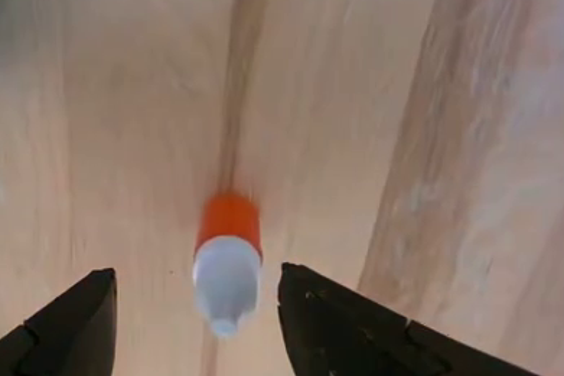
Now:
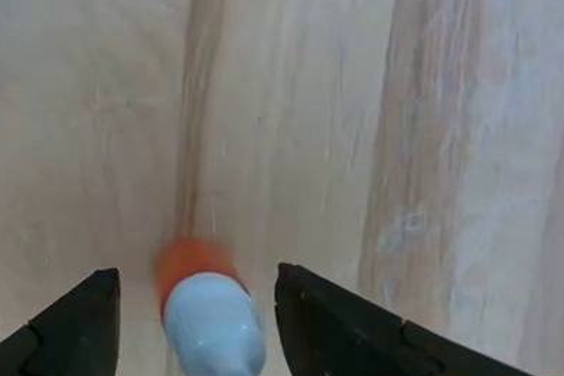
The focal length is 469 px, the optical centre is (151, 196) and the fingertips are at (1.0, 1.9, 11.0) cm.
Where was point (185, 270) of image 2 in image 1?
[215, 227]
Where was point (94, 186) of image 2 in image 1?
[154, 149]
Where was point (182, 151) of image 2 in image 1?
[225, 125]
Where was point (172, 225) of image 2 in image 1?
[215, 181]
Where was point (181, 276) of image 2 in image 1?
[209, 235]
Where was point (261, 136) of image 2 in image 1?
[296, 112]
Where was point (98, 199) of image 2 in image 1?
[158, 159]
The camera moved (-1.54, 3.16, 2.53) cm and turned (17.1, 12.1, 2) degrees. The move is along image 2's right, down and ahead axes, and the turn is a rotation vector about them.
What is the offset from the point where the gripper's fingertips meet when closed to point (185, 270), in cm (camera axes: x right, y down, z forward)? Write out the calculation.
Same point in image 1: (215, 227)
Lens distortion: small
Corrected for the turn = (215, 227) rotated by (-17.1, -12.1, -2) degrees = (119, 374)
Parallax in y = 374 - 270 = 104 px
Pixels from centre = 374 - 196 = 178 px
Depth = (focal length × move down - pixels from centre × move ahead) / parallax = (469 × 3.16 - 178 × 2.53) / 104 = (1482.04 - 450.34) / 104 = 1031.7 / 104 = 9.9 cm
Right of the camera = (x - centre x) × depth / focal length = (185 - 151) × 9.9 / 469 = 0.7 cm
Down from the camera = (y - centre y) × depth / focal length = (270 - 196) × 9.9 / 469 = 1.6 cm
From the fingertips = (right, down, depth) - fingertips = (0.7, 1.6, 9.9) - (1.0, 1.9, 11.0) = (-0.3, -0.3, -1.1) cm
Between the fingers? yes
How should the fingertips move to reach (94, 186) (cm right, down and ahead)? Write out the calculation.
Same point in image 1: (154, 149)
Lens distortion: small
Corrected for the turn = (154, 149) rotated by (-17.1, -12.1, -2) degrees = (53, 293)
Parallax in y = 293 - 186 = 107 px
Pixels from centre = 293 - 196 = 97 px
Depth = (focal length × move down - pixels from centre × move ahead) / parallax = (469 × 3.16 - 97 × 2.53) / 107 = (1482.04 - 245.41) / 107 = 1236.63 / 107 = 11.6 cm
Right of the camera = (x - centre x) × depth / focal length = (94 - 151) × 11.6 / 469 = -1.4 cm
Down from the camera = (y - centre y) × depth / focal length = (186 - 196) × 11.6 / 469 = -0.2 cm
From the fingertips = (right, down, depth) - fingertips = (-1.4, -0.2, 11.6) - (1.0, 1.9, 11.0) = (-2.4, -2.1, 0.6) cm
Between the fingers? no
